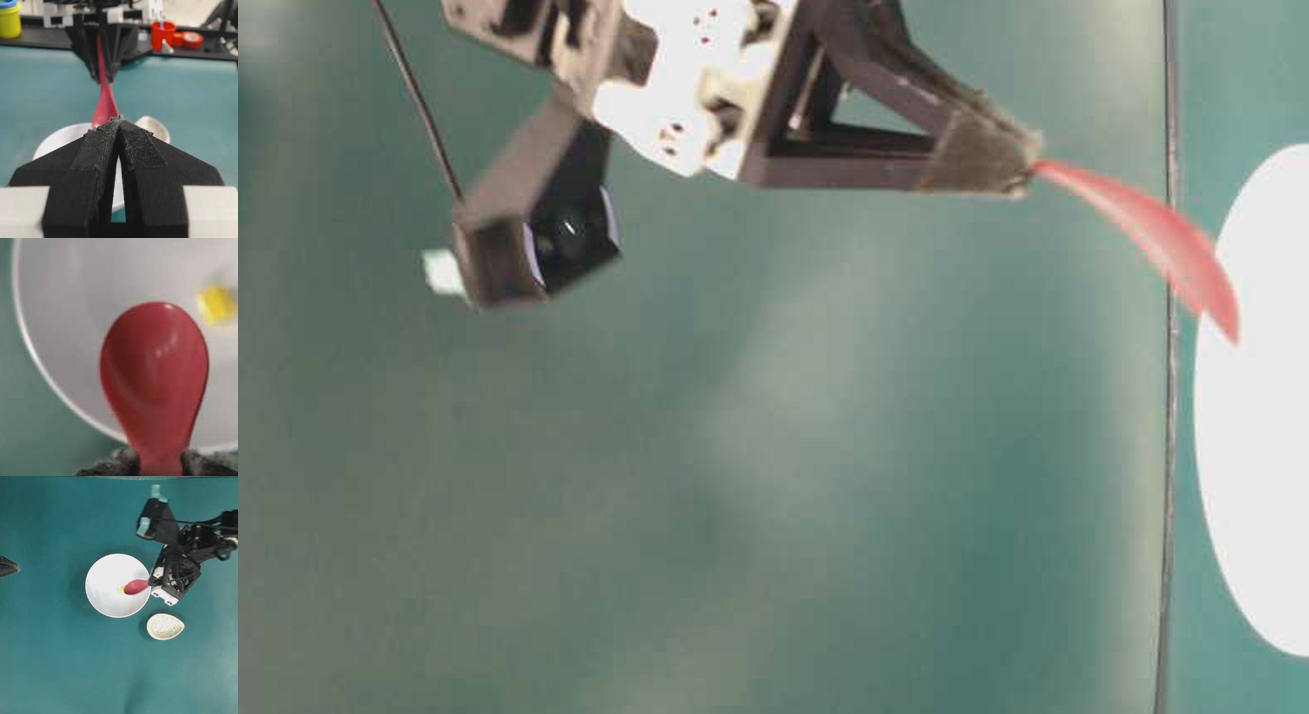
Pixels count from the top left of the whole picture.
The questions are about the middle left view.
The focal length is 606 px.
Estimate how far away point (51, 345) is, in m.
0.25
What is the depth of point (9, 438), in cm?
34.8
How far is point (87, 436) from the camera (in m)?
0.33
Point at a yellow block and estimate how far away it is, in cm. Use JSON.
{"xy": [215, 302], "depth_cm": 28.5}
